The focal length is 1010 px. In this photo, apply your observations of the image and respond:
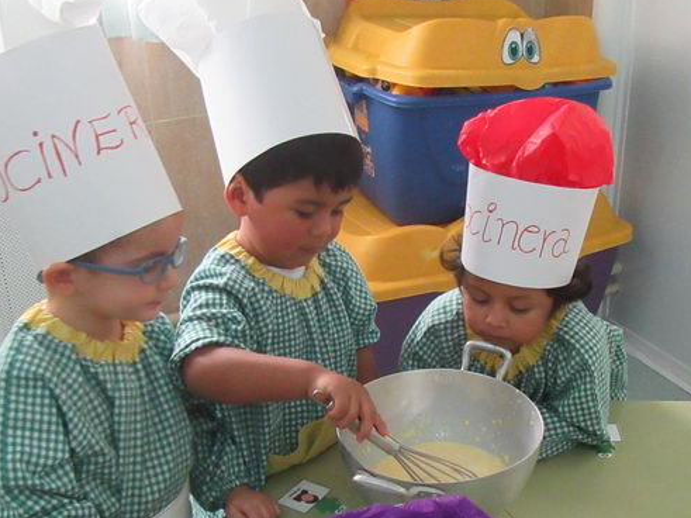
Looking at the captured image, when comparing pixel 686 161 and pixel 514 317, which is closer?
pixel 514 317

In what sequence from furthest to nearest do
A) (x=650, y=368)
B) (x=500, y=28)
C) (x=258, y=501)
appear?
1. (x=650, y=368)
2. (x=500, y=28)
3. (x=258, y=501)

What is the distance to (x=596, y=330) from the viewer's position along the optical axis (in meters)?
1.29

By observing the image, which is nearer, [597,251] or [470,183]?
[470,183]

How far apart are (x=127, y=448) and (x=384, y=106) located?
46.4 inches

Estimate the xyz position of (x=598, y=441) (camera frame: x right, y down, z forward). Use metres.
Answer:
(0.31, 0.22, 1.19)

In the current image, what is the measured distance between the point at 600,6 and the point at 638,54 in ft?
0.47

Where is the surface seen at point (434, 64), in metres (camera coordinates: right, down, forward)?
(0.18, -0.38, 2.02)

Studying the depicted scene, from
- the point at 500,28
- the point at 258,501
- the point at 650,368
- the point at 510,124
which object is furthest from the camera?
the point at 650,368

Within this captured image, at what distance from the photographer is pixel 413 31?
2.03m

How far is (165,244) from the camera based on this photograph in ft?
3.46

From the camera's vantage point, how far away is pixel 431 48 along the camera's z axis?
6.61 ft

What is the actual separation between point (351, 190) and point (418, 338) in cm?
24

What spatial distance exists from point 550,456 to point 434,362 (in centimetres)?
22

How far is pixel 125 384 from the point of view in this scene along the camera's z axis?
1.06 meters

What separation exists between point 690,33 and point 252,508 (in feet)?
5.37

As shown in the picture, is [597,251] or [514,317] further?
[597,251]

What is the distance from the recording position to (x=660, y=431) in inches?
49.0

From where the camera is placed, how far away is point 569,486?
3.72 feet

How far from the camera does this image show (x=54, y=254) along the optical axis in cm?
101

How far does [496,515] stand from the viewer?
1.02 m

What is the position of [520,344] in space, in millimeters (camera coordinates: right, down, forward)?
(223, 108, 1273)

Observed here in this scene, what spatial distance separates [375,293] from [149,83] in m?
0.62
